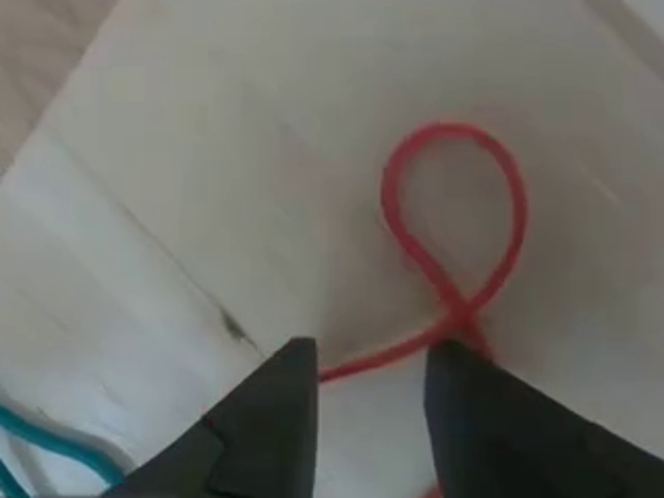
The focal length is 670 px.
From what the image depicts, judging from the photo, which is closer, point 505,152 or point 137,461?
point 505,152

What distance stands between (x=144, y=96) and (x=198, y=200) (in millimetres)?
18

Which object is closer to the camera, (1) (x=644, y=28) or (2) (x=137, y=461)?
(1) (x=644, y=28)

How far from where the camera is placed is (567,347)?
0.331 feet

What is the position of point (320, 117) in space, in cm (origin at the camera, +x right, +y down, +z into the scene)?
(-0.2, -1.9, 9.9)

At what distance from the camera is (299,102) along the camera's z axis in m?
0.099

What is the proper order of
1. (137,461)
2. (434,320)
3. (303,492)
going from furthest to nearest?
(137,461) → (434,320) → (303,492)

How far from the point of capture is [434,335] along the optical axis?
10.5 cm

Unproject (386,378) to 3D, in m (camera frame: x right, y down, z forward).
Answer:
(0.009, 0.021, 0.109)

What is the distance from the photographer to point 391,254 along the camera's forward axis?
0.103 meters

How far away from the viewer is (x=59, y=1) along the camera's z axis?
0.102 meters

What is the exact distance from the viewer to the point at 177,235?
4.32 inches

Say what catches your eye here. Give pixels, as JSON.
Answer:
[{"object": "red band", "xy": [451, 254]}]

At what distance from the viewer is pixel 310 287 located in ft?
0.352

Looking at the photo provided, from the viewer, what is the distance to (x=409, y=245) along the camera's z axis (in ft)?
0.333

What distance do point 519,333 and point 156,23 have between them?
0.235ft

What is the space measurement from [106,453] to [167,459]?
0.069m

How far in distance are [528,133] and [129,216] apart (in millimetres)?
64
